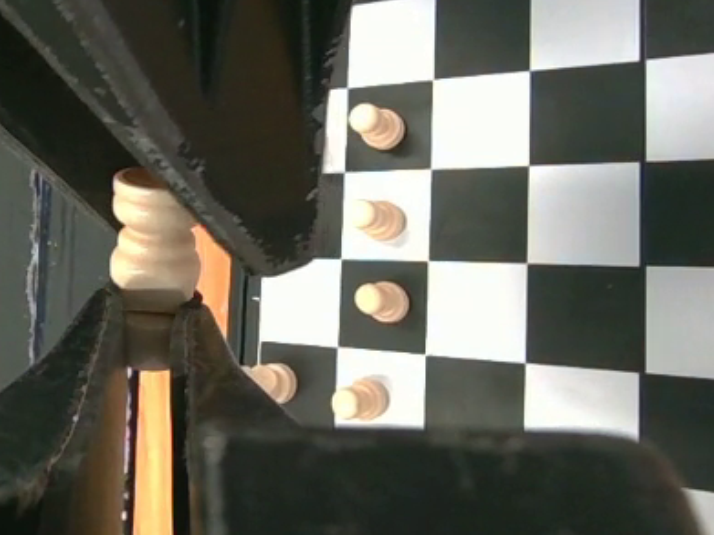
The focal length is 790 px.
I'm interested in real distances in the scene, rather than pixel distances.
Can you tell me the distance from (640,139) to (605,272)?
1.86 inches

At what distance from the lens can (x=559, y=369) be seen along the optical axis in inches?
11.71

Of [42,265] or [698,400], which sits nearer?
[698,400]

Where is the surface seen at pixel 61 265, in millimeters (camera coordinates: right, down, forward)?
(-159, 0, 403)

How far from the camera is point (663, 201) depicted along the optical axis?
28.9 centimetres

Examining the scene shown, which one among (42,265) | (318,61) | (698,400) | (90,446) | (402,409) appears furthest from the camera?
(42,265)

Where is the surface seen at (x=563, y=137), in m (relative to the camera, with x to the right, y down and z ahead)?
(0.071, -0.047, 0.301)

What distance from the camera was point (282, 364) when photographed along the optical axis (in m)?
0.330

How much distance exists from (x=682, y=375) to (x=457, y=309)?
0.074m

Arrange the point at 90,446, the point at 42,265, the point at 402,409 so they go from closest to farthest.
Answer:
the point at 90,446 < the point at 402,409 < the point at 42,265

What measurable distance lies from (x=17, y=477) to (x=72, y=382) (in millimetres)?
32

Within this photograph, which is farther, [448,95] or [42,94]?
[448,95]

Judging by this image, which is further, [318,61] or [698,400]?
[698,400]

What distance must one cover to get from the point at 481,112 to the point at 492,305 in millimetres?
73

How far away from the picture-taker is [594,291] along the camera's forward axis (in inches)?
11.61

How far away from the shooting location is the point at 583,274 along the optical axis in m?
0.296

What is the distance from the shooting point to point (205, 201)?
0.108 meters

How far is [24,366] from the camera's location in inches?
15.92

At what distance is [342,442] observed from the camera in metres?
0.036

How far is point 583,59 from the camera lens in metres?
0.300

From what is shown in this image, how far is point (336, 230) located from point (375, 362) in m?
0.055

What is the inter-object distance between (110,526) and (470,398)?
21.0cm

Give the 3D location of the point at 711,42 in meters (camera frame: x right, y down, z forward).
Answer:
(0.115, -0.076, 0.287)
